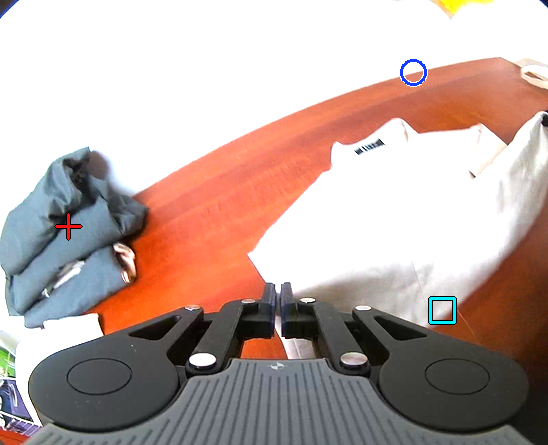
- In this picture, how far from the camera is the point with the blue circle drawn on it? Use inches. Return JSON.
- {"result_in": 22.6}
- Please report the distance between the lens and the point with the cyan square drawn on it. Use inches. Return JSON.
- {"result_in": 8.3}
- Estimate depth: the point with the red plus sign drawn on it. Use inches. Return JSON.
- {"result_in": 14.1}
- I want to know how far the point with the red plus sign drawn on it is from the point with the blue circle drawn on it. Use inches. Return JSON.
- {"result_in": 37.1}
